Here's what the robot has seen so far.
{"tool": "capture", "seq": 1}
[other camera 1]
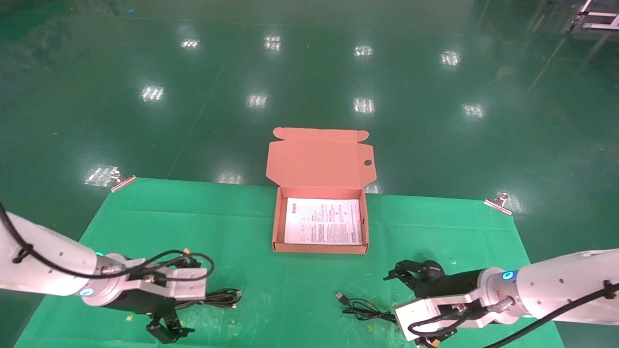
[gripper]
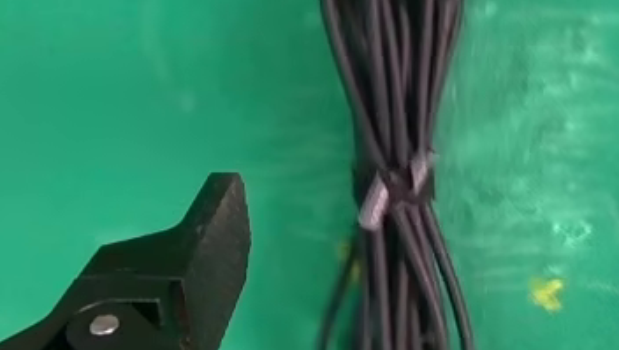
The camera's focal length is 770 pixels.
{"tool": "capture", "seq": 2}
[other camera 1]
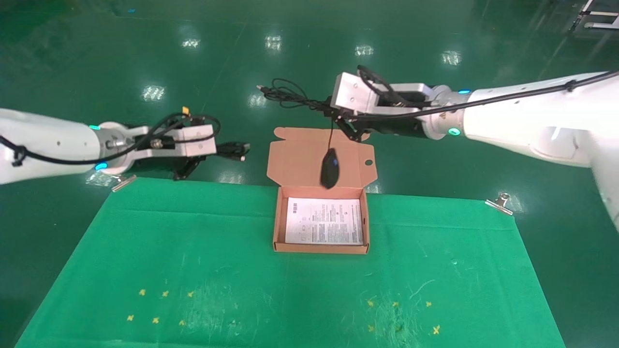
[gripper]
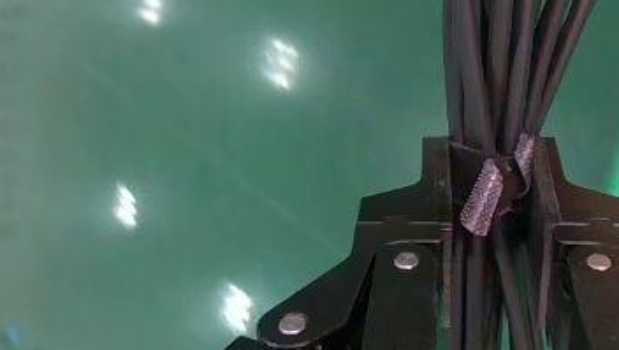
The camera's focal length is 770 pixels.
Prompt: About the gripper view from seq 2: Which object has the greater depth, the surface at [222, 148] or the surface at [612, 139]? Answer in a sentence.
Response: The surface at [222, 148] is the more distant one.

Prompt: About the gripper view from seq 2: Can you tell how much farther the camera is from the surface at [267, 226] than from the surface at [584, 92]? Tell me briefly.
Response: About 0.224 metres further away.

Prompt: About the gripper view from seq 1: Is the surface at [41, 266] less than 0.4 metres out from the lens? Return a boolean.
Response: True

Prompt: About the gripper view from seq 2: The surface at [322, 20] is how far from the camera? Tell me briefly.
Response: 0.546 metres or so.

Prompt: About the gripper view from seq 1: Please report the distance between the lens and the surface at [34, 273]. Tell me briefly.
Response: Roughly 0.281 metres.

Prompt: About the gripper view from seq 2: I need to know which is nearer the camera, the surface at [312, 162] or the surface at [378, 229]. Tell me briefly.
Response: The surface at [378, 229].

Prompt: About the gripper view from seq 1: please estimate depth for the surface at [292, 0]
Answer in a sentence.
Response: The depth is 0.234 metres.

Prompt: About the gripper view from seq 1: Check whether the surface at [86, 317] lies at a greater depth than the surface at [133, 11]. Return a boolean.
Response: False

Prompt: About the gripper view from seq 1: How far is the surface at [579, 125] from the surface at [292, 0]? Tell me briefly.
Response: ~0.094 metres

